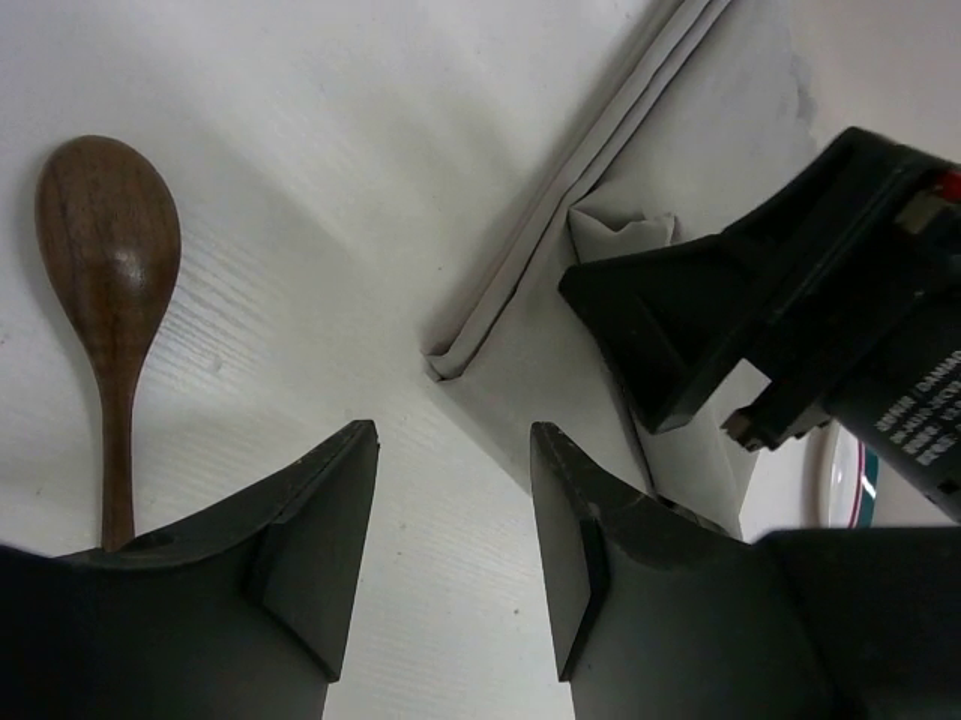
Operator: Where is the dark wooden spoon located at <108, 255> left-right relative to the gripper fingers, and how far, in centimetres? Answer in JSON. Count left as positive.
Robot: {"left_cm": 8.3}
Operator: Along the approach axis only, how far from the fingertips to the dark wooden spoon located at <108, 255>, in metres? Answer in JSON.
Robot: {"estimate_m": 0.026}
